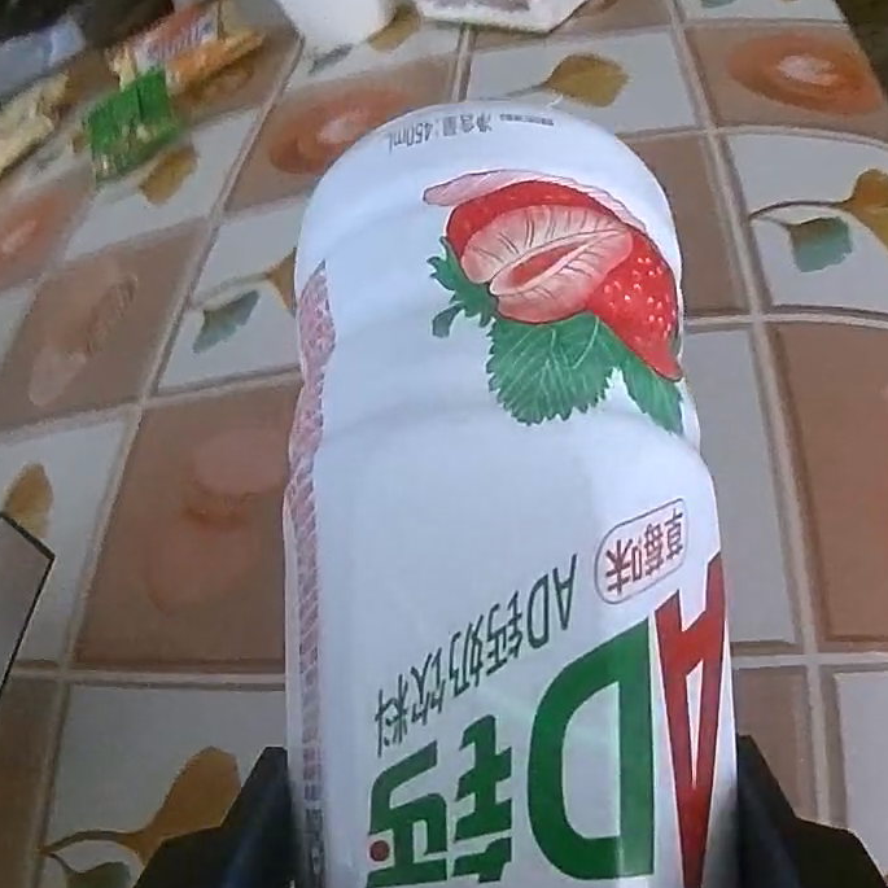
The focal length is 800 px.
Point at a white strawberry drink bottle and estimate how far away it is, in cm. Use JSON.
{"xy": [507, 594], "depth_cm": 9.0}
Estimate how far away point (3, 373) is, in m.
0.291
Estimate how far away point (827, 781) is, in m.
0.151
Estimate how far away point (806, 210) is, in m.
0.226
